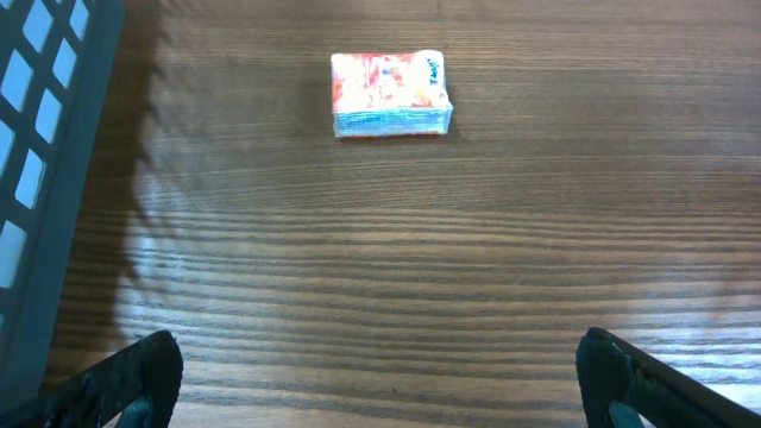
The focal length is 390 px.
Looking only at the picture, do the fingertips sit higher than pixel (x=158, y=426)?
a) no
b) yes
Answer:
b
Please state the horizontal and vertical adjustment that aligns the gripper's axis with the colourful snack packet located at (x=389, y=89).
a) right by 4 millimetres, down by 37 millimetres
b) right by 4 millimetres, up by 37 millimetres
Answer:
b
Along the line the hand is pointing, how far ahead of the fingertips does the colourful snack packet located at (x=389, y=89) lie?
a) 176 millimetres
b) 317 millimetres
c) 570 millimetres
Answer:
a
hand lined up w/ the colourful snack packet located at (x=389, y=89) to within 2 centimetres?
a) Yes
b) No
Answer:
b
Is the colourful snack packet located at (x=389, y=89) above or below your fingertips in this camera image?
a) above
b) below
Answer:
a
